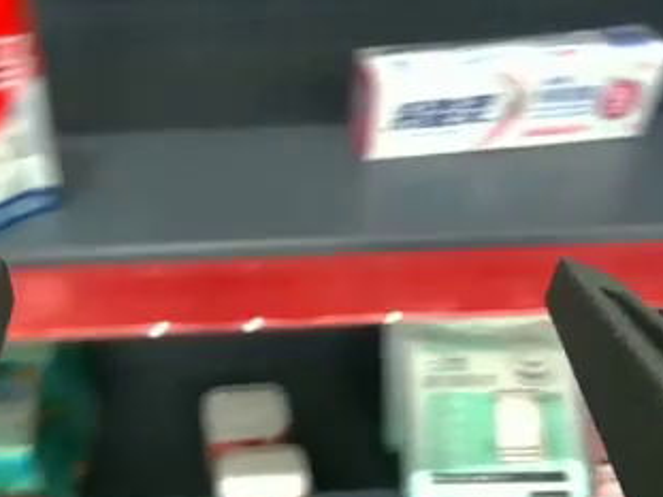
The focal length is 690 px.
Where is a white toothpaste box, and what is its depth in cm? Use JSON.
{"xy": [553, 88], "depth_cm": 43.1}
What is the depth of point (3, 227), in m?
0.411
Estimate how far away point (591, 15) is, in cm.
60.9
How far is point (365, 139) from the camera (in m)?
0.443
